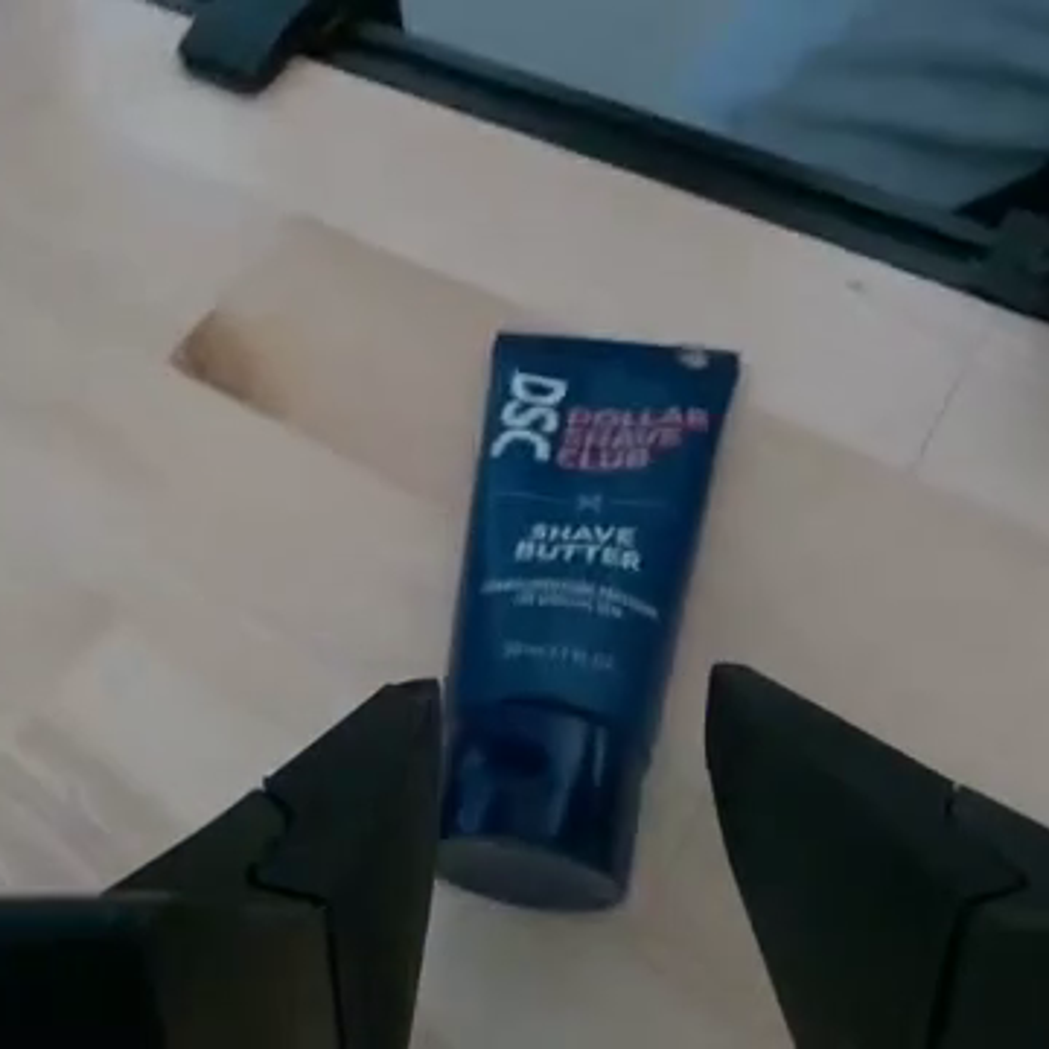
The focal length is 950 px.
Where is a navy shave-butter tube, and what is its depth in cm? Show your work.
Position in the image: (604, 409)
Opposite edges: (534, 903), (618, 342)
Span in the image = sqrt((618 - 534)^2 + (903 - 342)^2) = 567 px
Actual span ≈ 9.3 cm
Depth = focal length * actual span / span in the image = 950 * 9.3 / 567 = 15.6 cm
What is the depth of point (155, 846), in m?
0.143
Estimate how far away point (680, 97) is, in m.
0.213
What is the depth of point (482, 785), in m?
0.121
